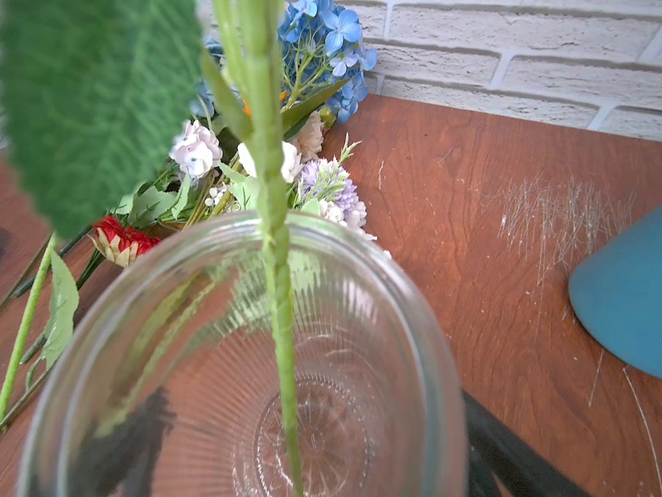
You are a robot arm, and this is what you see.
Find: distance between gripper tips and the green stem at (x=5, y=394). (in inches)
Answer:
I'd put it at 11 in.
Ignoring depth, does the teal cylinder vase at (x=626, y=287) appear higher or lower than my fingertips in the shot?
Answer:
The teal cylinder vase at (x=626, y=287) is higher in the shot.
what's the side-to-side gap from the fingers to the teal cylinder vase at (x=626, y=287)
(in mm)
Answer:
Best guess: 228 mm right.
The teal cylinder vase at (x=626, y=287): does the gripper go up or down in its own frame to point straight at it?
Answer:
For pointing at the teal cylinder vase at (x=626, y=287), the required vertical shift in the gripper's own frame is down.
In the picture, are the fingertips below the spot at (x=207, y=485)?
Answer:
No.
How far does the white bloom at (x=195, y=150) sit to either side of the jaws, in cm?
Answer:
11 cm left to line up with the white bloom at (x=195, y=150).
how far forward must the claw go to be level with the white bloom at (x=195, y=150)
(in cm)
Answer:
25 cm ahead.
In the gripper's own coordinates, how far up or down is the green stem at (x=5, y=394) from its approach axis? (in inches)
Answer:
The TCP, moving up or down in the gripper frame to center on the green stem at (x=5, y=394), needs to go 5 in down.
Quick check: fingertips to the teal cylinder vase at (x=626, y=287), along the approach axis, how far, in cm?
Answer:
Approximately 10 cm.
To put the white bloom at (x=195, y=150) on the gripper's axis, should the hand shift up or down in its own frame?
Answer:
To aim directly at the white bloom at (x=195, y=150), the end effector must shift, in its own frame, up.
